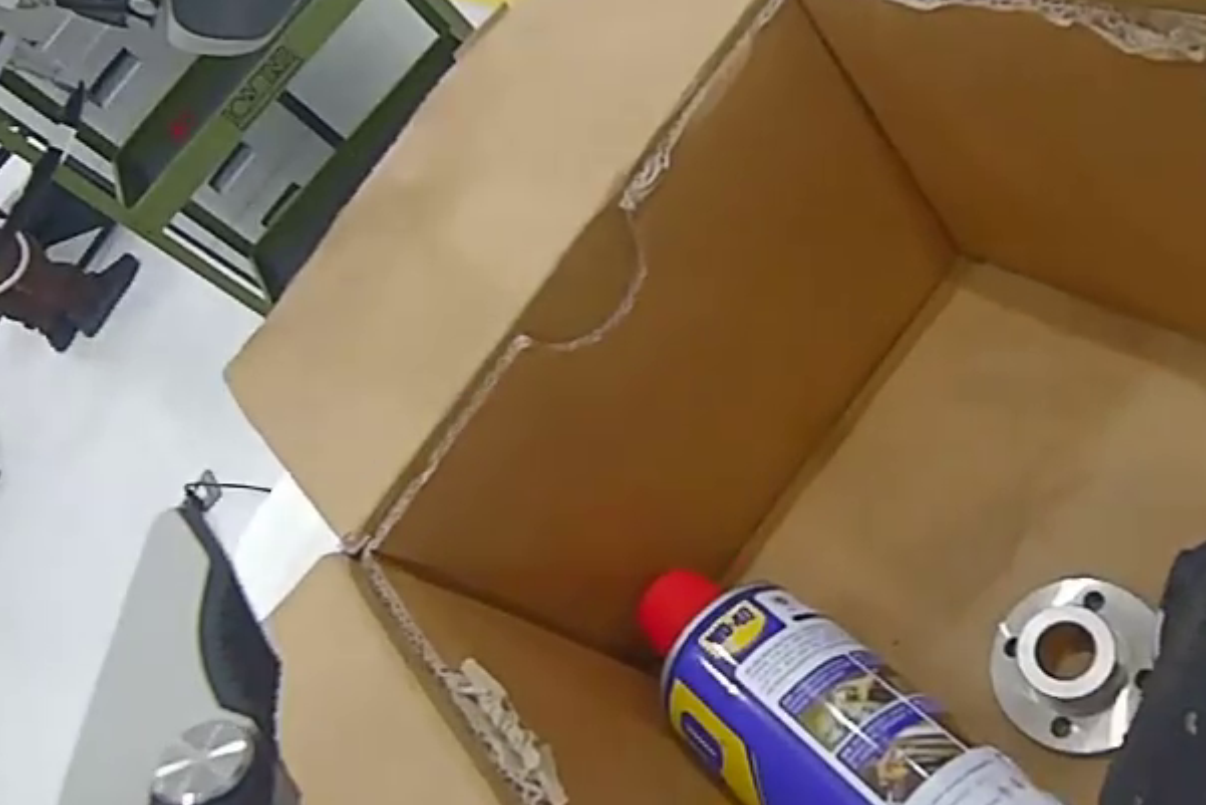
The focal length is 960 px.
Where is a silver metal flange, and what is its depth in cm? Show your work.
Position in the image: (1062, 659)
Opposite edges: (1037, 748), (1097, 579)
Apparent size = √((1097 − 1037)² + (748 − 579)²) = 179 px
True size ≈ 5.8 cm
Distance from the camera = focal length × true size / apparent size = 960 × 5.8 / 179 = 31.1 cm
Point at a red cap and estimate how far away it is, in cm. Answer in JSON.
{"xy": [679, 607], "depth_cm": 34.6}
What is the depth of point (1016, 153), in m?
0.296
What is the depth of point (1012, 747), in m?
0.311
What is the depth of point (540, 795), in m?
0.224
